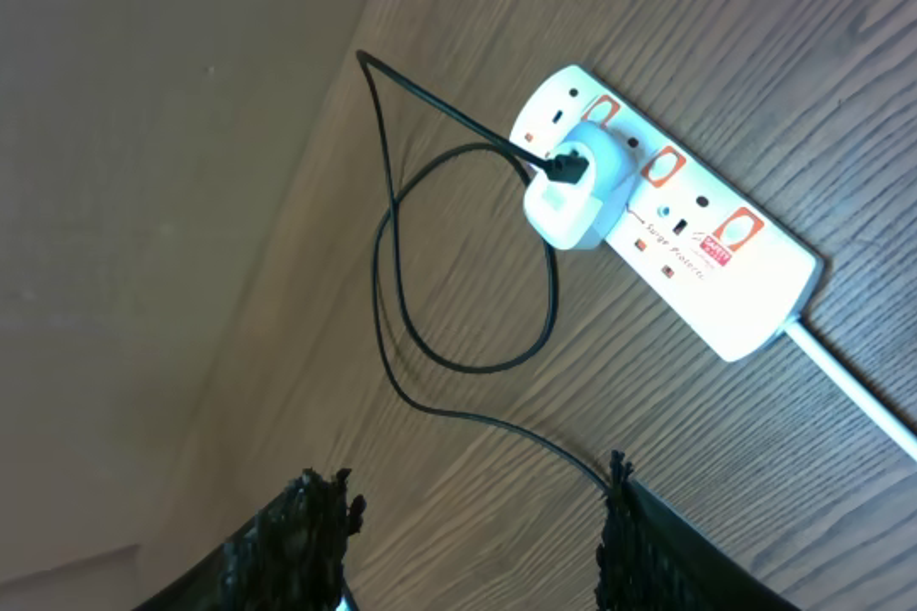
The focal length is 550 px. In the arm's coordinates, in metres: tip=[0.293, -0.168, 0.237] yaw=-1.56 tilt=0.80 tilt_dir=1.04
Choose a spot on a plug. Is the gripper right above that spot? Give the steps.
Plug: at (578, 194)
Spot straight below the gripper: (805, 355)
Gap right in the picture ≈ -0.102 m
Gap up in the picture ≈ 0.085 m
Picture right, in the arm's axes = (cos(yaw), sin(yaw)) = (cos(-1.56), sin(-1.56)) = (0.011, -1.000)
Picture up, in the arm's axes = (-sin(yaw), cos(yaw)) = (1.000, 0.011)
Move = gap right × picture right + gap up × picture up = -0.102 × (0.011, -1.000) + 0.085 × (1.000, 0.011) = (0.084, 0.103) m
Target = tip + move = (0.293, -0.168) + (0.084, 0.103) = (0.377, -0.065) m
Distance to move = √(0.084² + 0.103²) = 0.133 m
Lined up (within 0.02 m)? 0.133 ≥ 0.02, so no
